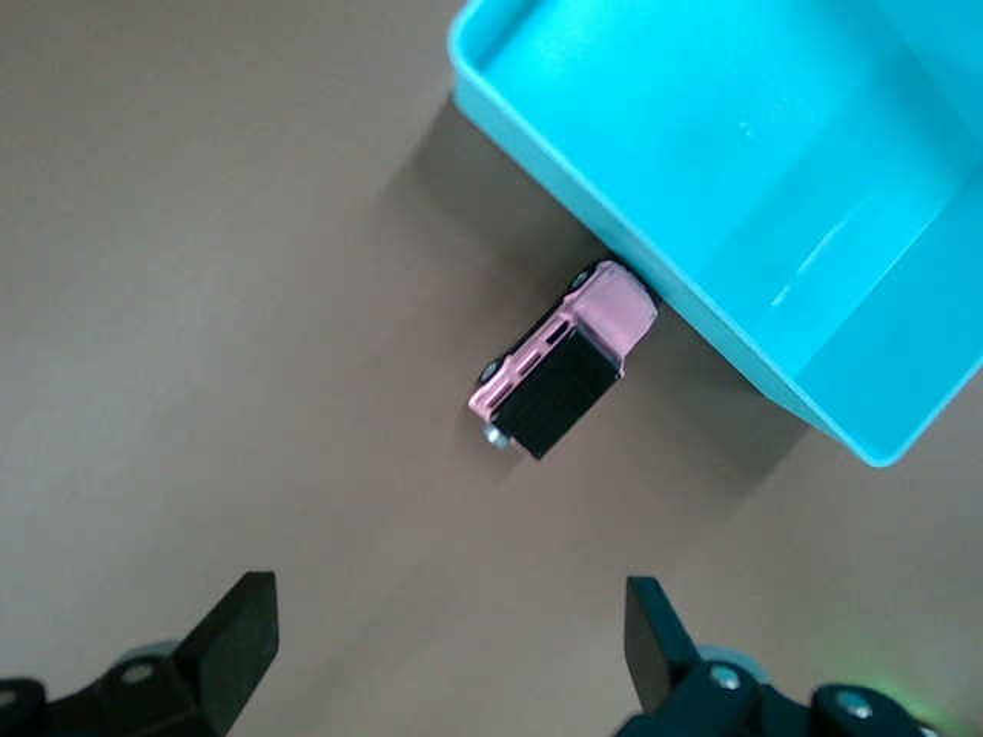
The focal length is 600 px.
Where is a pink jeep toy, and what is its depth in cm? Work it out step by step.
Position in the image: (530, 395)
Edge pixels: (531, 328), (600, 397)
Apparent size = √((600 - 531)² + (397 - 328)²) = 98 px
Physical size ≈ 5.8 cm
Depth = focal length · physical size / apparent size = 600 · 5.8 / 98 = 35.5 cm
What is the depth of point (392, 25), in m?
0.326
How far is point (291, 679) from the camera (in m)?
0.407
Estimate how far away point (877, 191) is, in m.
0.399
